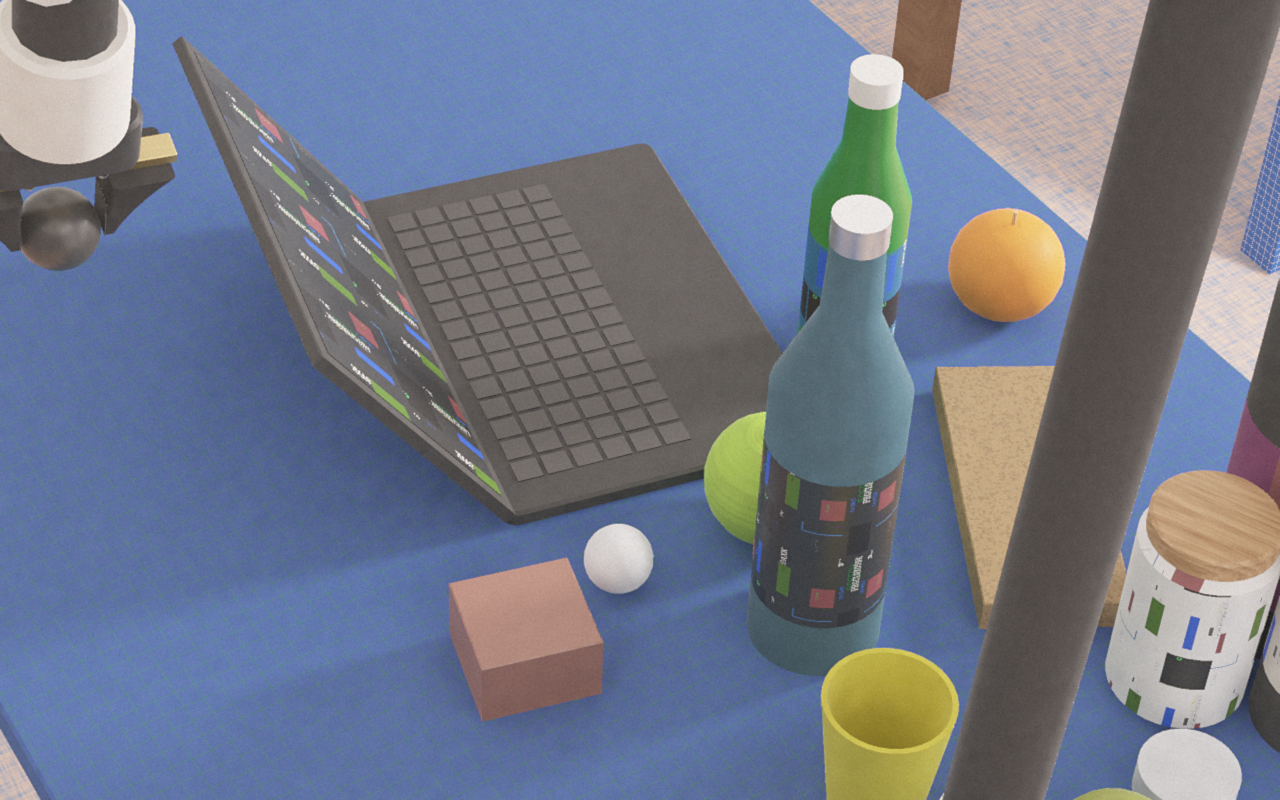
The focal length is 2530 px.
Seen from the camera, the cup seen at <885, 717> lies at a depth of 4.4 ft.
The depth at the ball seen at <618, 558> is 4.7 ft.
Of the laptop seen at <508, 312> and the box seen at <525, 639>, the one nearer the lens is the box.
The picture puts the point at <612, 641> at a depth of 4.7 ft.
